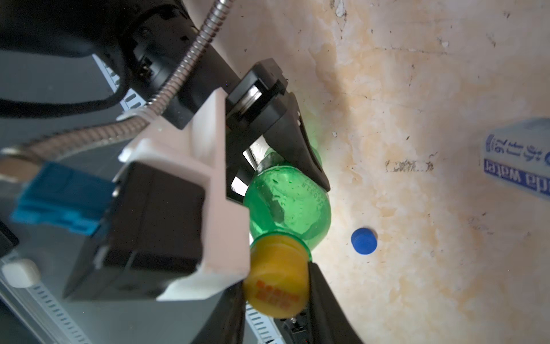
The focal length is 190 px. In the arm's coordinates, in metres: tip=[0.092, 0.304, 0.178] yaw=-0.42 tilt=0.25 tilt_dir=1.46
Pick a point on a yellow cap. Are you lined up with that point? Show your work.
Yellow cap: pixel (277, 285)
Where the gripper would land: (288, 178)
Error right in the picture ~ 0.000 m
Error up in the picture ~ 0.009 m (measured in the arm's xy plane; from this camera angle, the point appears below the landing spot)
Picture right, in the arm's axes = (cos(yaw), sin(yaw)) = (cos(-0.42), sin(-0.42)) = (0.913, -0.408)
Picture up, in the arm's axes = (-sin(yaw), cos(yaw)) = (0.408, 0.913)
Move = error right * picture right + error up * picture up = 0.000 * (0.913, -0.408) + 0.009 * (0.408, 0.913) = (0.004, 0.008) m
New position = tip + move = (0.092, 0.304) + (0.004, 0.008) = (0.096, 0.312) m
Distance to move = sqrt(0.004**2 + 0.008**2) = 0.009 m
Lined up (within 0.02 m)? 0.009 < 0.02, so yes
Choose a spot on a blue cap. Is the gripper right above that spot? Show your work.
Blue cap: pixel (364, 241)
Where the gripper would land: (288, 178)
Error right in the picture ~ 0.105 m
Error up in the picture ~ -0.079 m
Picture right, in the arm's axes = (cos(yaw), sin(yaw)) = (cos(-0.42), sin(-0.42)) = (0.913, -0.408)
Picture up, in the arm's axes = (-sin(yaw), cos(yaw)) = (0.408, 0.913)
Move = error right * picture right + error up * picture up = 0.105 * (0.913, -0.408) + (-0.079) * (0.408, 0.913) = (0.064, -0.115) m
New position = tip + move = (0.092, 0.304) + (0.064, -0.115) = (0.156, 0.189) m
Distance to move = sqrt(0.064**2 + (-0.115)**2) = 0.132 m
Lined up (within 0.02 m)? 0.132 >= 0.02, so no
